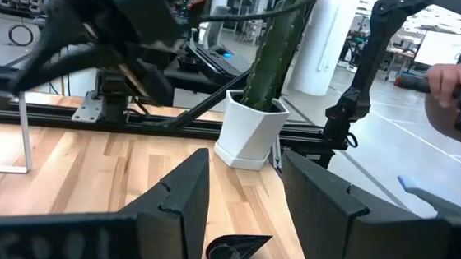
In the gripper's camera frame: up or down to point at the teardrop plate located at (235, 247)? Answer in a sentence.
The gripper should go down.
how far do I still have to push forward to be even with the teardrop plate located at (235, 247)
Tell me briefly.
About 18.4 centimetres, forward only.
